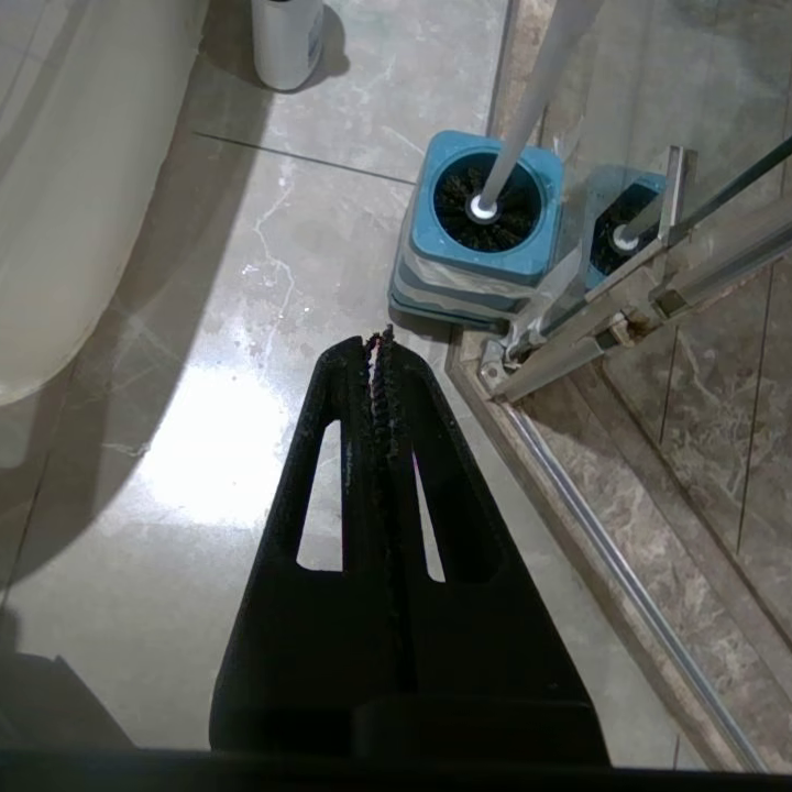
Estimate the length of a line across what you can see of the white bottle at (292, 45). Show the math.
True size ≈ 6.6 cm
Endpoints: (253, 45), (322, 45)
Apparent size = 322 − 253 = 69 px
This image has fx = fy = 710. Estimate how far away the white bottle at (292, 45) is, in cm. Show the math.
Depth = focal length × true size ÷ apparent size = 710 × 6.6 ÷ 69 = 67.9 cm
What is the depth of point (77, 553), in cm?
63.3
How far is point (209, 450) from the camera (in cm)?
65.0
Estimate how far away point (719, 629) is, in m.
0.588
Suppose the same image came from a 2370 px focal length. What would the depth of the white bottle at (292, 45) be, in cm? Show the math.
Depth = focal length × true size ÷ apparent size = 2370 × 6.6 ÷ 69 = 226.7 cm
